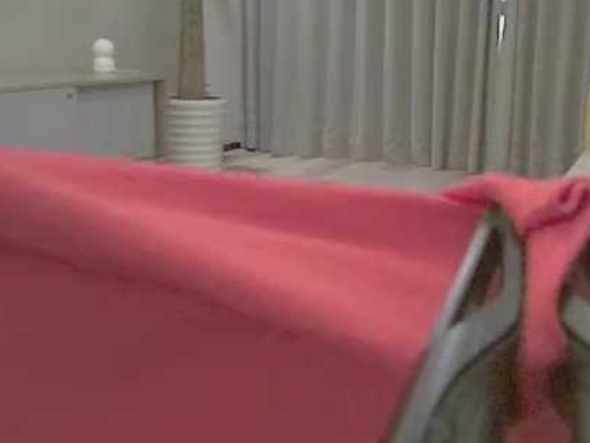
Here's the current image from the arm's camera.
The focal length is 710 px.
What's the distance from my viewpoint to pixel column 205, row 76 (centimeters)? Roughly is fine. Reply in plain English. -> Pixel column 205, row 76 is at a depth of 348 cm.
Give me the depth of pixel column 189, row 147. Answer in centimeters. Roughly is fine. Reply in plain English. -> In camera coordinates, pixel column 189, row 147 has a depth of 340 cm.
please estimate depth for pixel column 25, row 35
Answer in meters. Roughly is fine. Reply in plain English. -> From the lens, pixel column 25, row 35 is about 2.96 m away.
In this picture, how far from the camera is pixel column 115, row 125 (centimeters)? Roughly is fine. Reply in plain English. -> Along the camera's viewing axis, pixel column 115, row 125 is 293 cm out.
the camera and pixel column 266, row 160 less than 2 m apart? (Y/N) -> N
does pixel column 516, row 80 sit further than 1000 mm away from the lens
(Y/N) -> Y
